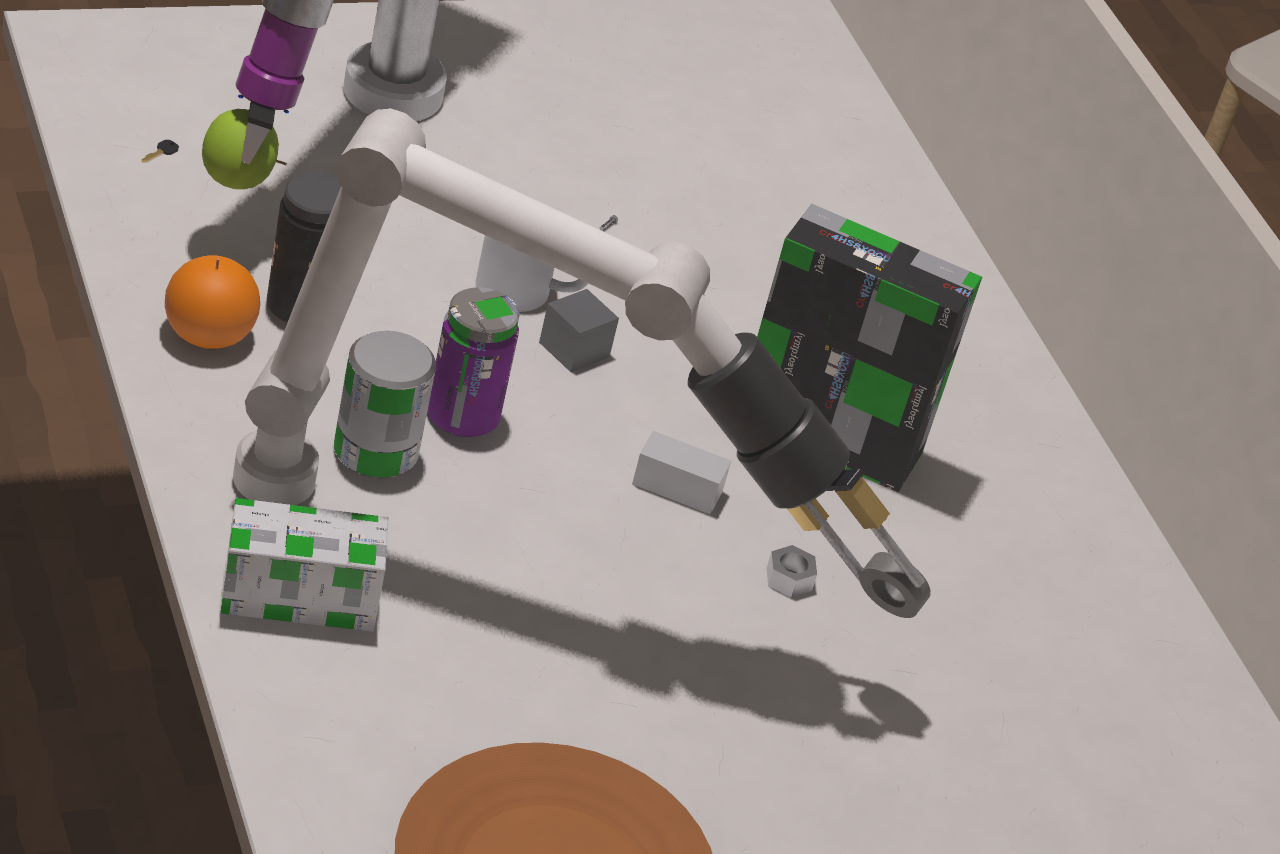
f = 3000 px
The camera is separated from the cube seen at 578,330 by 2.7 m.
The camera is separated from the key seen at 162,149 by 2.8 m.
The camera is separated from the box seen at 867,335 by 2.6 m.
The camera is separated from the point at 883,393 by 2.6 m.
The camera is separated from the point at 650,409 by 2.7 m.
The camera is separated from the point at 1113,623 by 2.6 m.
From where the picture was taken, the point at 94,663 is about 3.3 m away.
